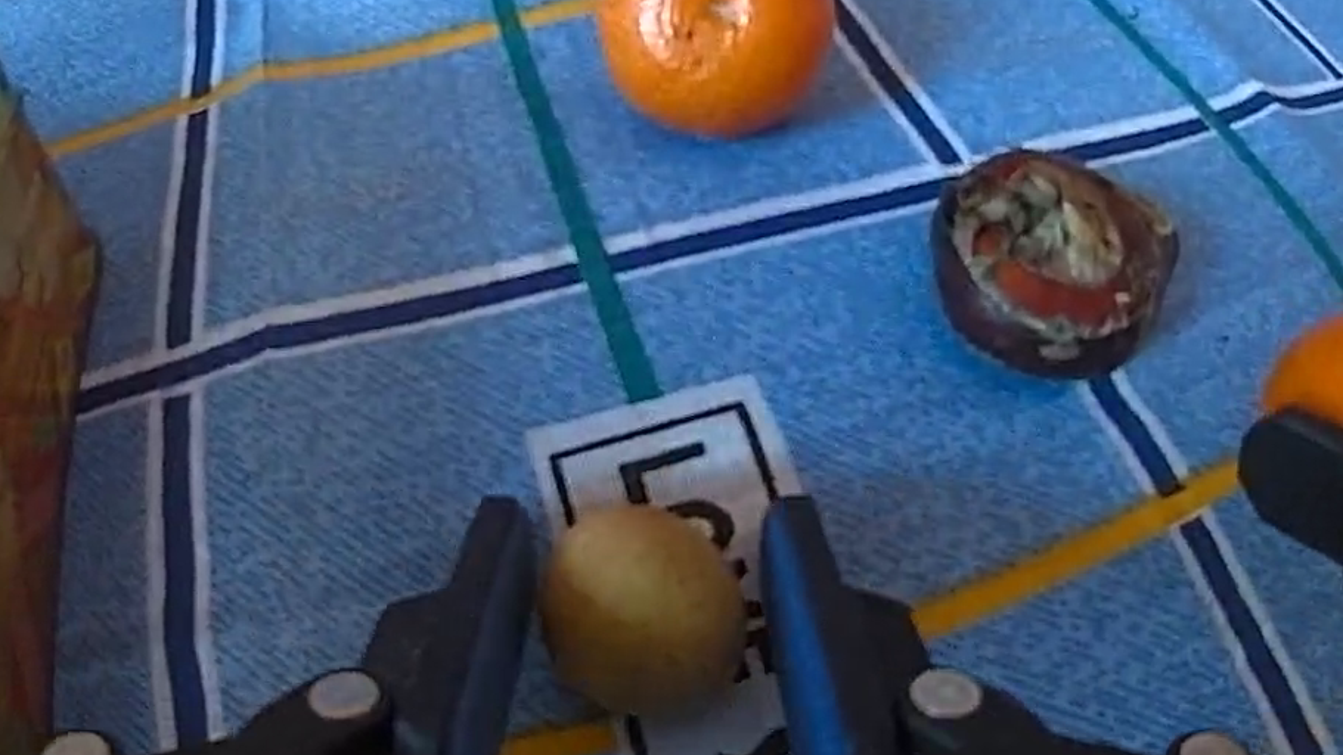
Input: The small yellow-brown fruit @ [642, 627] or the dark broken fruit @ [1055, 266]: which is more compact in the real world?
(A) the dark broken fruit
(B) the small yellow-brown fruit
Output: B
Input: Getting the big orange @ [716, 22] to the dark broken fruit @ [1055, 266] means moving it which way on screen, right or left?
(A) right
(B) left
Output: A
Input: If the robot picked up the small yellow-brown fruit @ [642, 627], which horizontal direction would it need to carry it to reach the blue cloth @ [377, 207]?
(A) right
(B) left
Output: B
Input: Thinking about the small yellow-brown fruit @ [642, 627], would the big orange @ [716, 22] need to go farther away from the camera or closer to the camera to end up in the same spot?
(A) farther
(B) closer
Output: B
Input: Hey, in this wrist-cam shot, is the big orange @ [716, 22] down or up from the blue cloth @ [377, 207]?
(A) up
(B) down
Output: A
Input: To reach the blue cloth @ [377, 207], which vertical direction in the picture must the small yellow-brown fruit @ [642, 627] travel?
(A) up
(B) down
Output: A
